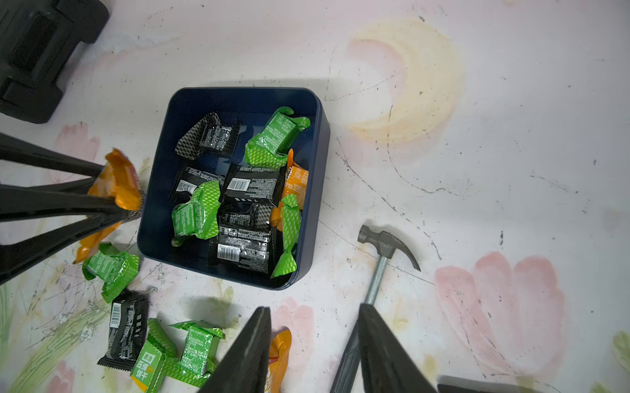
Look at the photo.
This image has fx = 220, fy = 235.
Query: Right or left: which way to slide the gripper toward the black packet @ [128, 317]?
Result: left
Query: Is the closest approach of the TCP's axis to the navy storage box @ [250, 104] within 5 cm?
Result: no
Query: is it lined up with the hammer @ [386, 242] within 4 cm or not
Result: no
Query: Tell me if the green packet @ [112, 265] is further right than the fingers.
Result: no
